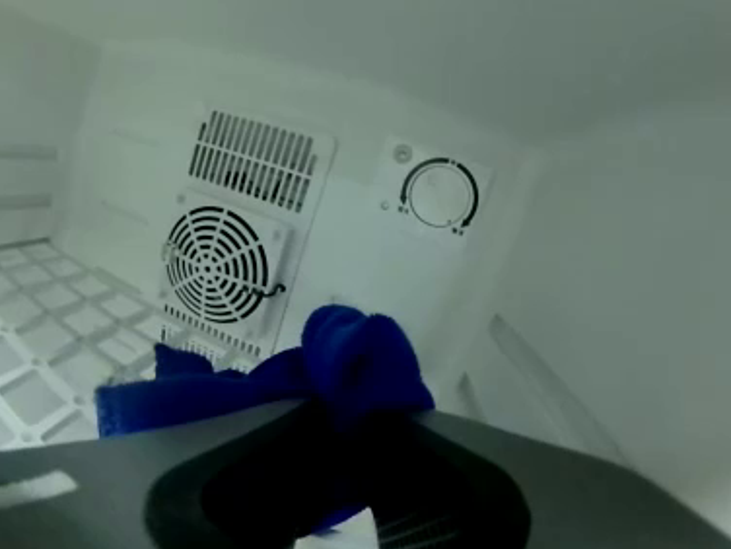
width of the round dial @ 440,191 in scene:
4 centimeters.
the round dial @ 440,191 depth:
17 centimeters.
